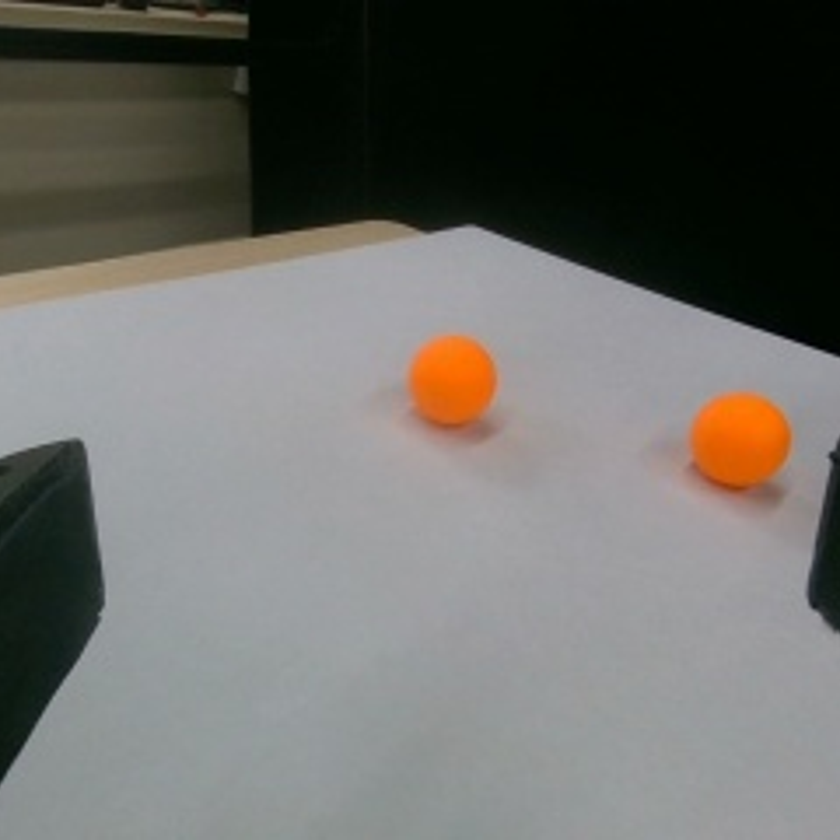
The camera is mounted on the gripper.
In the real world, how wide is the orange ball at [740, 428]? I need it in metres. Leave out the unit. 0.038
